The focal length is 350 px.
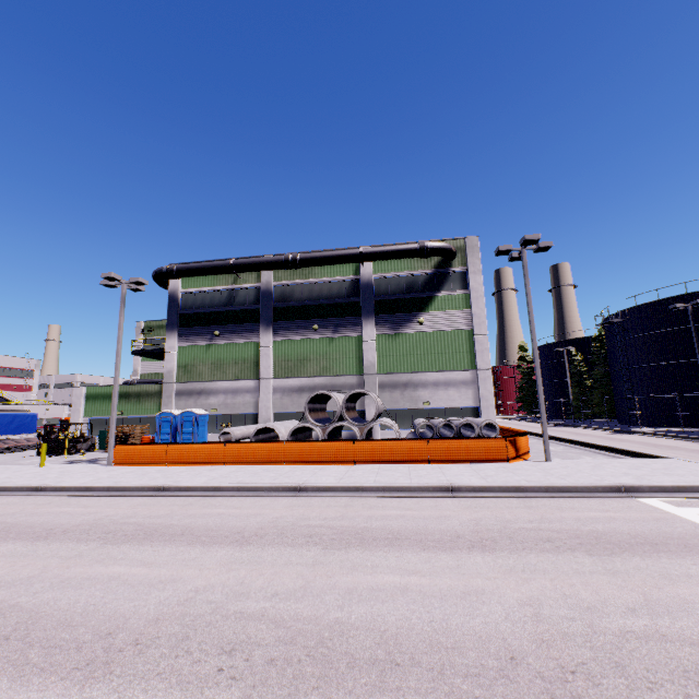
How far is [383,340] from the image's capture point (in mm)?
26047

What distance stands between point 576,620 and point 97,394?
33700mm

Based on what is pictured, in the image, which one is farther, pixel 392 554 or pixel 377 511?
pixel 377 511

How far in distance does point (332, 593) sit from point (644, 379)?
139 ft

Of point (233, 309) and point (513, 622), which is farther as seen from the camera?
point (233, 309)

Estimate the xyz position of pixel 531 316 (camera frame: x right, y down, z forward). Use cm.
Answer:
(834, -153, 1603)

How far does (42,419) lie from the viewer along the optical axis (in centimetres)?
6788

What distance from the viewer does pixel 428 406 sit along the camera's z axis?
24.8 m

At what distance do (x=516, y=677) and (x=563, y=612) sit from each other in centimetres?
161

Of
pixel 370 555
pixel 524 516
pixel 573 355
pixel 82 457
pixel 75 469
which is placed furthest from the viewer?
pixel 573 355

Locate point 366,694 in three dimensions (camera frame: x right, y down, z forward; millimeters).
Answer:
(168, 3416, 3465)

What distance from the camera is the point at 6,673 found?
3.89 m

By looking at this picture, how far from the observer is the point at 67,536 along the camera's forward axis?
326 inches

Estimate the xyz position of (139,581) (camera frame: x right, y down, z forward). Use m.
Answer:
(-3.58, 3.95, 5.95)

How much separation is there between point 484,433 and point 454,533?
13876mm

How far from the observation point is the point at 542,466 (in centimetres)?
1397

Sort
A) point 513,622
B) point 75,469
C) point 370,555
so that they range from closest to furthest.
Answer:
1. point 513,622
2. point 370,555
3. point 75,469

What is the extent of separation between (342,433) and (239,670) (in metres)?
21.7

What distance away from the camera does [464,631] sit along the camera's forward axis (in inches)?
172

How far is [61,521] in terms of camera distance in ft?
31.2

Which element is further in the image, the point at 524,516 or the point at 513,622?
the point at 524,516

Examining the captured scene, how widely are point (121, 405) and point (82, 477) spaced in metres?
15.3

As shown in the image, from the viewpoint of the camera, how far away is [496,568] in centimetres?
603
